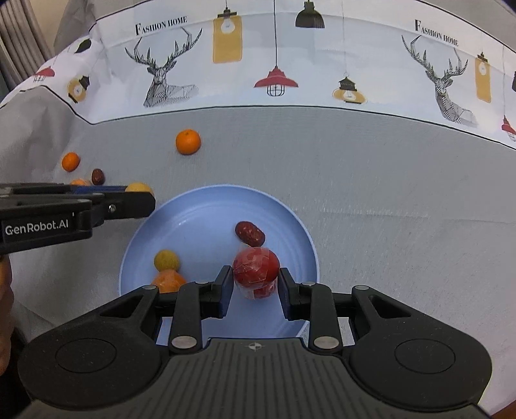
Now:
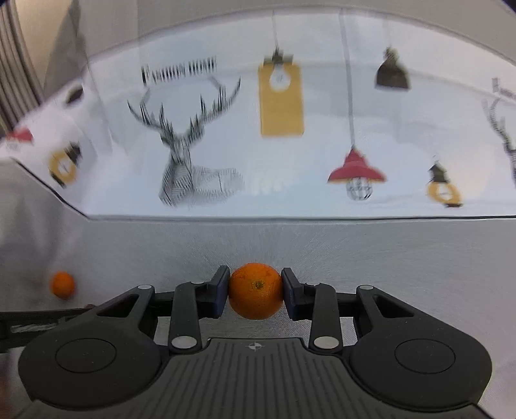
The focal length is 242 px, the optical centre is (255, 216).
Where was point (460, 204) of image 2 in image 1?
[363, 103]
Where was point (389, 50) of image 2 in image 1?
[306, 3]
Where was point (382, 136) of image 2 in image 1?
[299, 59]
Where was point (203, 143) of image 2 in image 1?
[175, 70]
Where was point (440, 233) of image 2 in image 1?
[335, 116]
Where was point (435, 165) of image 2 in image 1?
[345, 79]
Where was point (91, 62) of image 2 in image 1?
[99, 23]
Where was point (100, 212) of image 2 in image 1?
[101, 120]
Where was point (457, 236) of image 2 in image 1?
[351, 119]
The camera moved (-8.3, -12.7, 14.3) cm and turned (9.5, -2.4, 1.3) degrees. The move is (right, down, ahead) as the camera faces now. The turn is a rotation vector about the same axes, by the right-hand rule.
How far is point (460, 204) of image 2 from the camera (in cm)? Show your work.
In image 1: (363, 103)
Lens distortion: too large to triangulate
Depth by eye ≈ 24.9 cm
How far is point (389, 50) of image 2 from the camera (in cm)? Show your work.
In image 1: (306, 3)
Lens distortion: too large to triangulate
Depth by eye ≈ 24.8 cm
